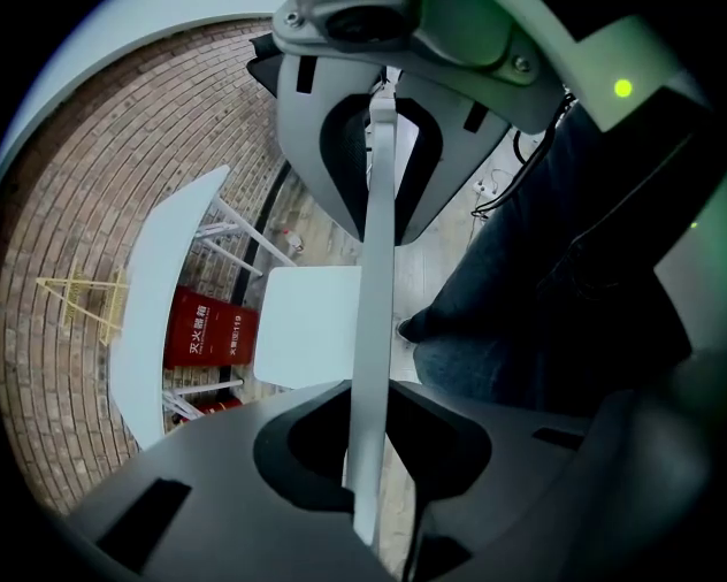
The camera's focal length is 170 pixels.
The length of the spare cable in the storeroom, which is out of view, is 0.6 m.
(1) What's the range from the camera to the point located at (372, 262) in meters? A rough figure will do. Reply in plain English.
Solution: Maybe 0.10 m.
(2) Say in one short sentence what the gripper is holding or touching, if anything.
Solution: A long pale grey bar runs between the jaws, but it's unclear whether it is held or is part of the gripper.
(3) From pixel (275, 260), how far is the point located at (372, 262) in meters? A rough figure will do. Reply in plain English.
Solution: They're about 1.20 m apart.
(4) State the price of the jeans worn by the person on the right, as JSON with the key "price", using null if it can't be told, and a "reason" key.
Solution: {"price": null, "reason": "The photo doesn't show what the jeans cost."}
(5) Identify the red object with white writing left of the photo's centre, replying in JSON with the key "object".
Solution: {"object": "fire extinguisher box"}
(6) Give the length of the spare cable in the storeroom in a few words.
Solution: 0.6 m
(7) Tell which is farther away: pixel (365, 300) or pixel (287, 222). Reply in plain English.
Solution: Pixel (287, 222) is further.
